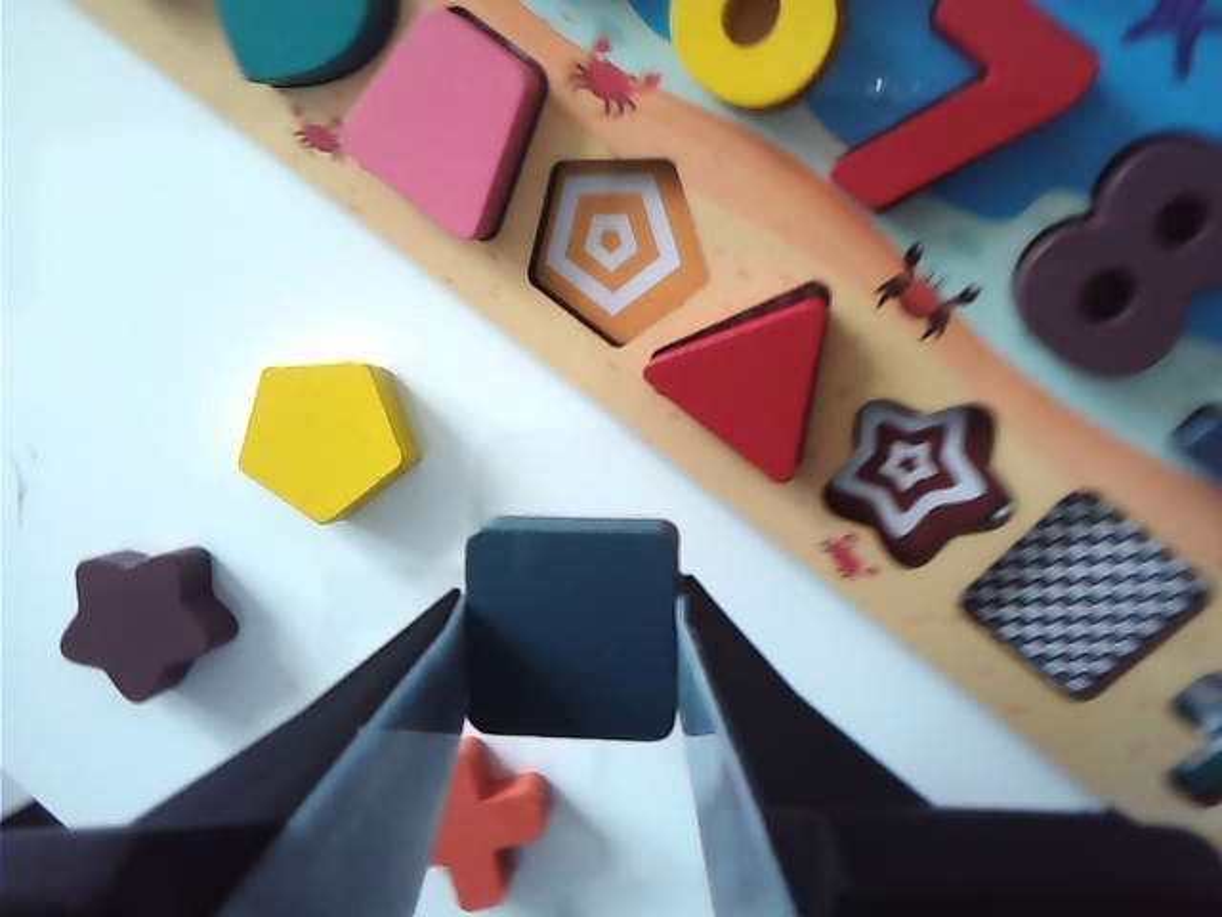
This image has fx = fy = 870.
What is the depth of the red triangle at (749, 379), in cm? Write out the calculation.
Real size ≈ 3.5 cm
Opposite edges: (710, 431), (821, 285)
Size in the image = √((821 - 710)² + (431 - 285)²) = 183 px
Distance from the camera = focal length × real size / size in the image = 870 × 3.5 / 183 = 16.6 cm
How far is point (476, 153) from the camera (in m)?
0.17
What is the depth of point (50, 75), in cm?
18.6
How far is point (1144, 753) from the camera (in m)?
0.18
